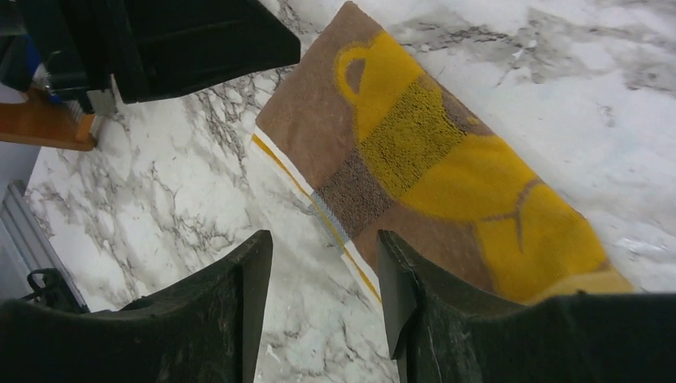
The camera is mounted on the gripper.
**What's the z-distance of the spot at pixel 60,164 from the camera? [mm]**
about 482 mm

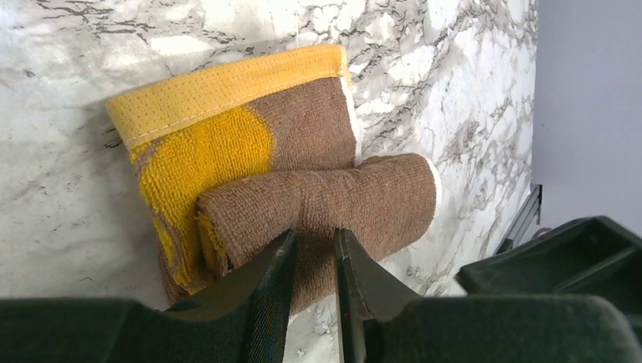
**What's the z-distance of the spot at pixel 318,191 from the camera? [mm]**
about 151 mm

